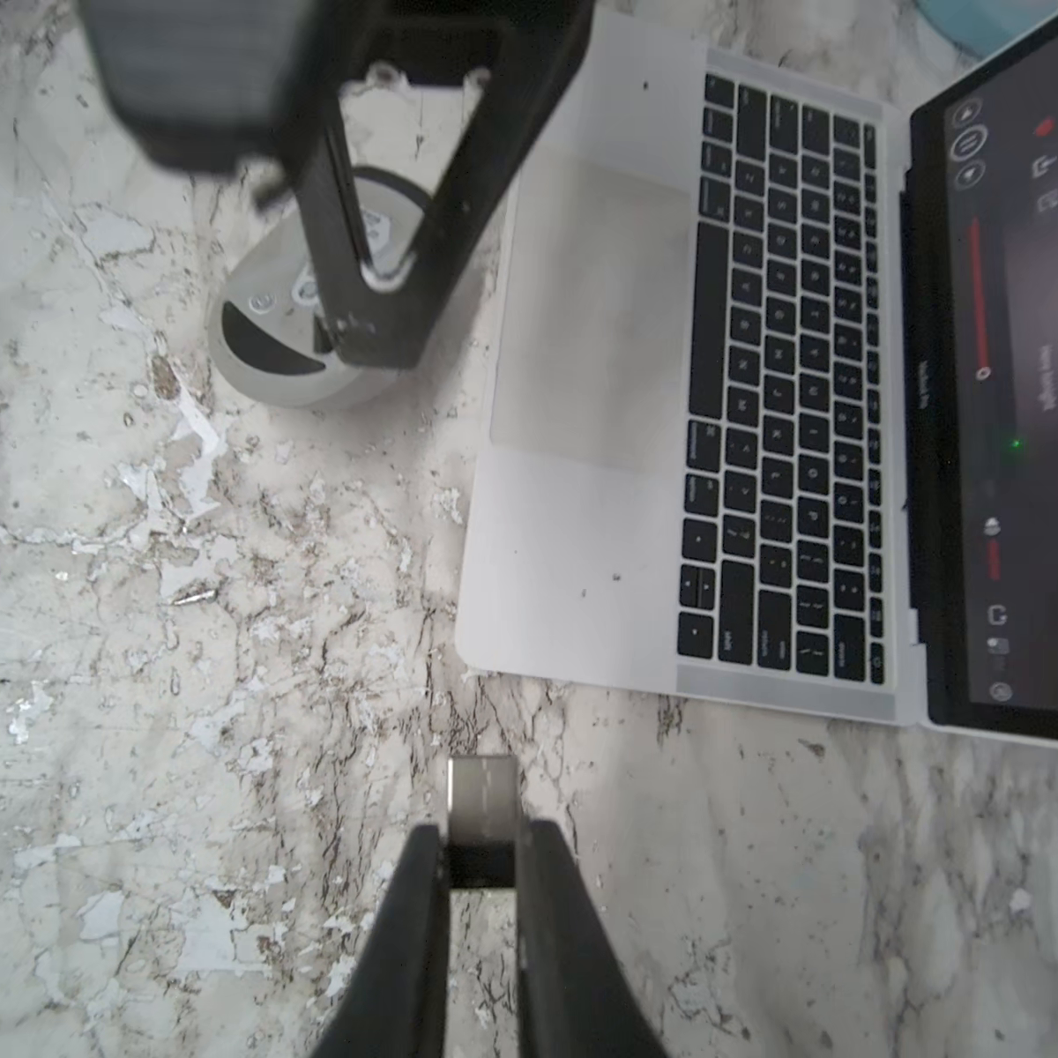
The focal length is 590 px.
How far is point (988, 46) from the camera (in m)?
0.34
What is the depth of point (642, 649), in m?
0.24
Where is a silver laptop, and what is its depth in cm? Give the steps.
Position in the image: (879, 468)
Endpoints: (883, 104), (883, 722)
Size in pixels = 722 − 104 = 618 px
Actual size ≈ 30.1 cm
Distance from the camera = focal length × actual size / size in pixels = 590 × 30.1 / 618 = 28.7 cm
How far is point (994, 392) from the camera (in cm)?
26.2
